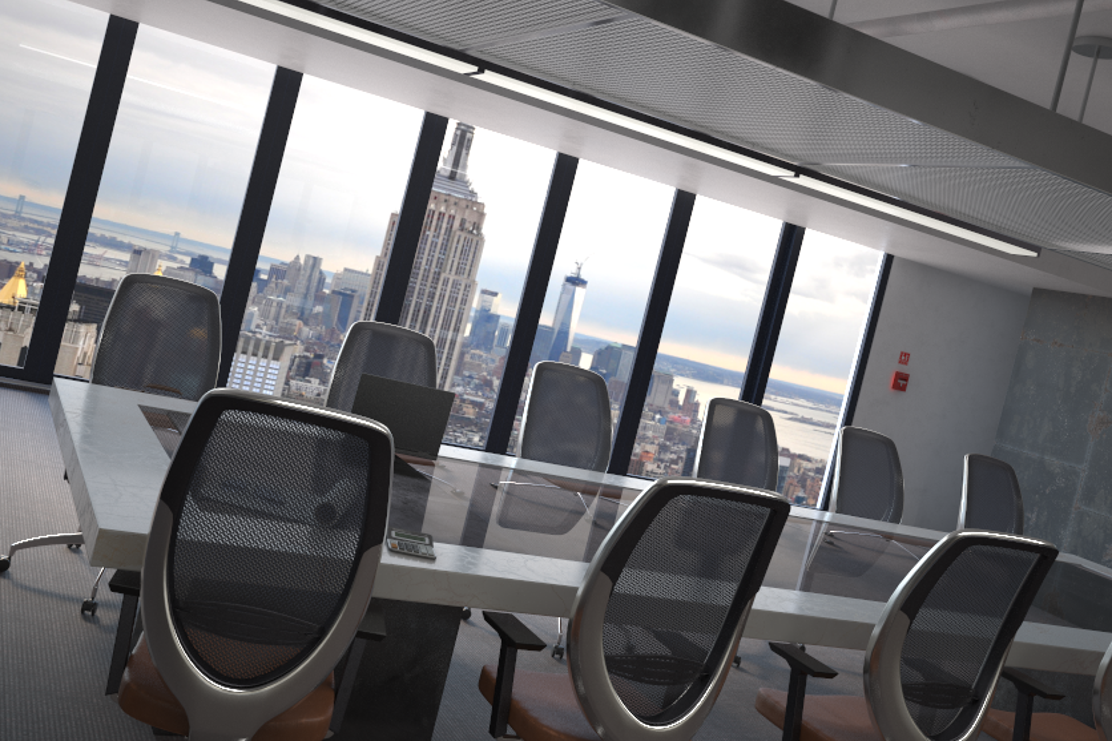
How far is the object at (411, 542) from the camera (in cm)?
309.8
